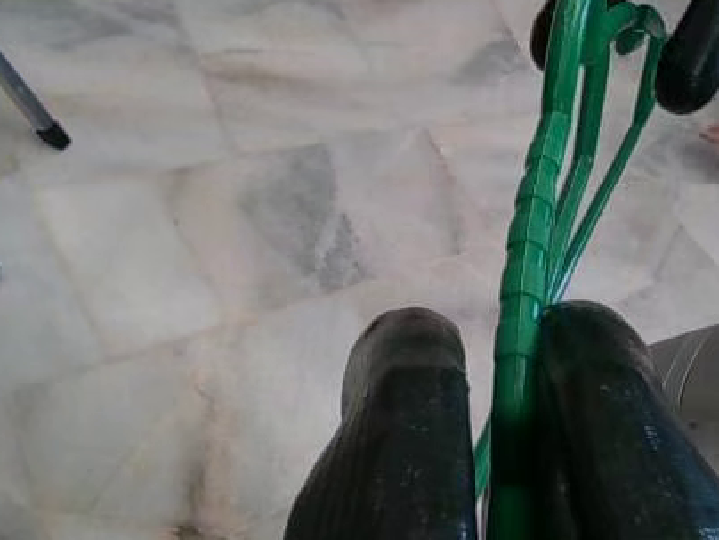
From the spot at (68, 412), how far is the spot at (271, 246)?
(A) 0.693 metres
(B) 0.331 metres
(B) 0.331 metres
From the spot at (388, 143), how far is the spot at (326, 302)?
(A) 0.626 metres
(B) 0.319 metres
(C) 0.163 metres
(B) 0.319 metres
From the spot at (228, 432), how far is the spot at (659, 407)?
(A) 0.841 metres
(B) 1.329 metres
(A) 0.841 metres
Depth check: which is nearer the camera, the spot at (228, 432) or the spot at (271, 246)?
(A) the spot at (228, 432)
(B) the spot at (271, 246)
(A) the spot at (228, 432)
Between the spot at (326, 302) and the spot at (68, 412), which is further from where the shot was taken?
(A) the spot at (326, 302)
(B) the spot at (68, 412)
(A) the spot at (326, 302)
